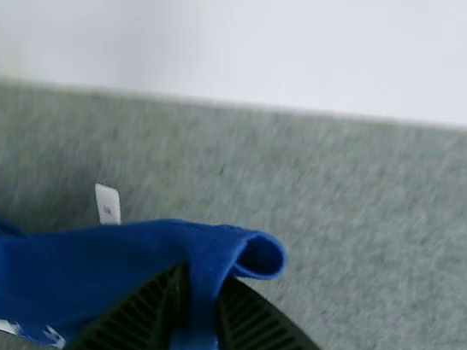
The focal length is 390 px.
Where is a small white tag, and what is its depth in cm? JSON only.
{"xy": [107, 205], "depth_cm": 39.1}
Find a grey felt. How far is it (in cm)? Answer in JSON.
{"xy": [373, 222], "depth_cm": 37.0}
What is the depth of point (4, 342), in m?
0.336
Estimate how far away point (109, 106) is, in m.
0.450
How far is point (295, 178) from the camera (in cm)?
39.4
